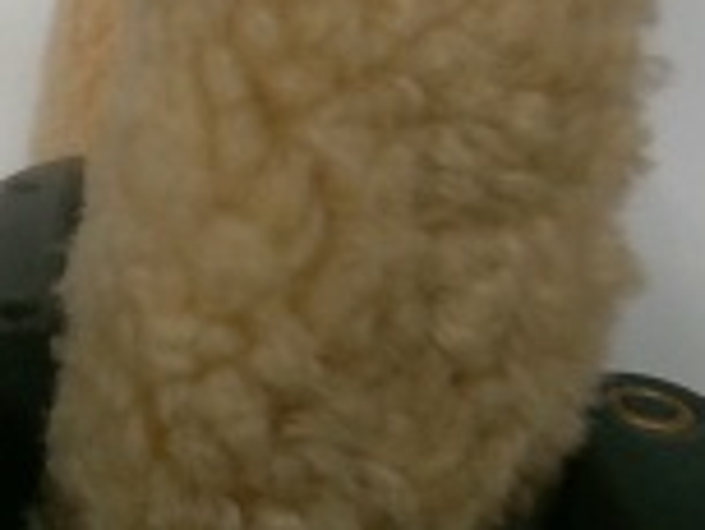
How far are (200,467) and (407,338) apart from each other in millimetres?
16

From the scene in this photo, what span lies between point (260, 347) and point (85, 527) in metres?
0.021

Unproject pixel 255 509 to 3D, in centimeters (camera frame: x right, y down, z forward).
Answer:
(-0.7, 1.6, 6.9)

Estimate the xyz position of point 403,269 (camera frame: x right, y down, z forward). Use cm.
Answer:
(0.3, 0.0, 6.6)

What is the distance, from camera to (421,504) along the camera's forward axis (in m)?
0.073

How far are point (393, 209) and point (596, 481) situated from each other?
0.025 meters

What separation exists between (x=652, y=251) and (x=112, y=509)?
0.461 ft

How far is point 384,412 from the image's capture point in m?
0.069

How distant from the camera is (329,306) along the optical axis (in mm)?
66

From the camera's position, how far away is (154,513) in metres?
0.070

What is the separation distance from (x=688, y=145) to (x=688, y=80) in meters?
0.014

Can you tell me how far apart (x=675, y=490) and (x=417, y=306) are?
0.022 m

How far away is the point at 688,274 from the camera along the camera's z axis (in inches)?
7.55

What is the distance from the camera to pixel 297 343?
0.066 m

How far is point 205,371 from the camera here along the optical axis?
0.067m

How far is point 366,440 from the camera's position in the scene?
70mm

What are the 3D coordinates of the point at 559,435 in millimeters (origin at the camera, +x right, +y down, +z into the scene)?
(14, 12, 77)

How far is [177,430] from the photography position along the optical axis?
2.68 inches
